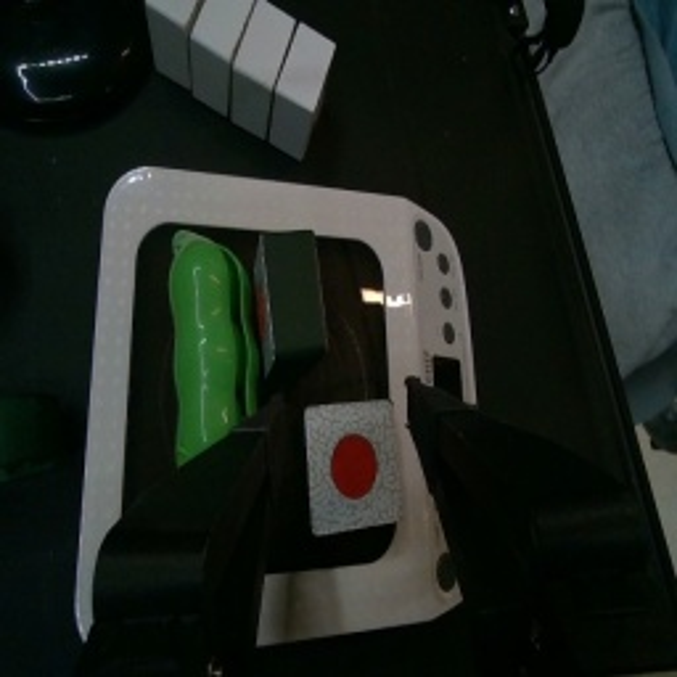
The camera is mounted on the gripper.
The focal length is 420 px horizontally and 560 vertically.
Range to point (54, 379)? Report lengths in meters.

About 0.167 meters.

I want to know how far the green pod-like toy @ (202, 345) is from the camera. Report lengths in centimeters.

About 14.1 centimeters from the camera.

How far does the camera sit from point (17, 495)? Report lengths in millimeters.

Estimated at 156 millimeters.

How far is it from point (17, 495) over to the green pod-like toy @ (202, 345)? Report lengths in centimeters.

~8.9 centimeters

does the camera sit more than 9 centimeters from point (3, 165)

yes

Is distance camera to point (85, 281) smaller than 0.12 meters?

no

